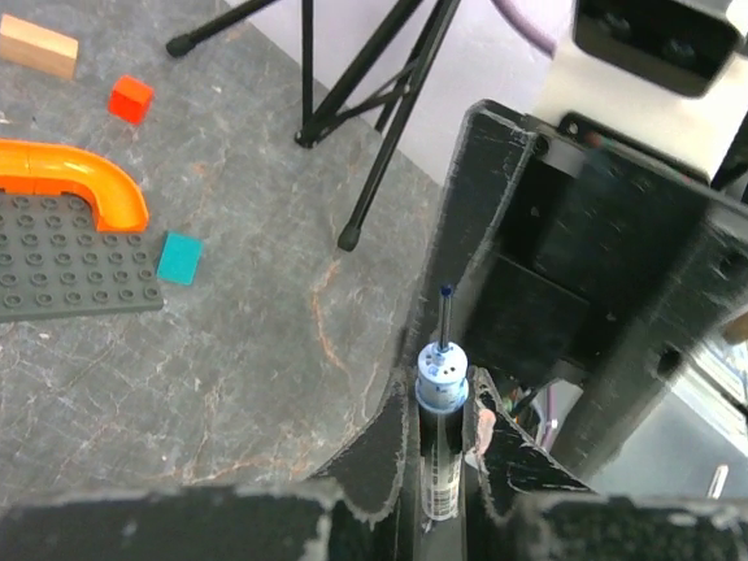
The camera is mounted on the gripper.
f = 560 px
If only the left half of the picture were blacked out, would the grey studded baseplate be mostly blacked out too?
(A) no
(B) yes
(B)
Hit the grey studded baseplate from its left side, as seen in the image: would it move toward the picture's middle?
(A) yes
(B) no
(A)
